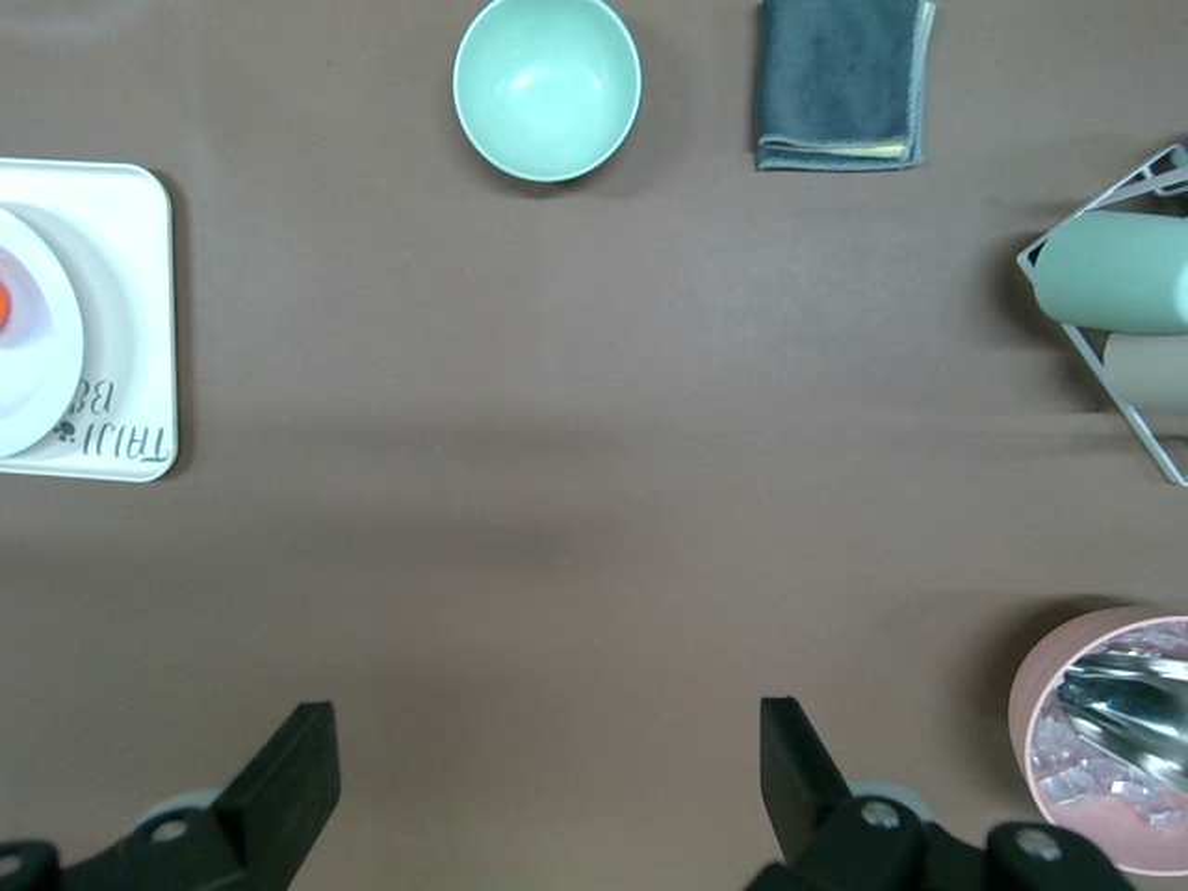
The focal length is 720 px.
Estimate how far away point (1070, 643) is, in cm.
52.5
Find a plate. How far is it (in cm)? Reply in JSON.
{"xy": [43, 329], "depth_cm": 61.9}
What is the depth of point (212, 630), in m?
0.652
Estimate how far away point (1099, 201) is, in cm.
53.4
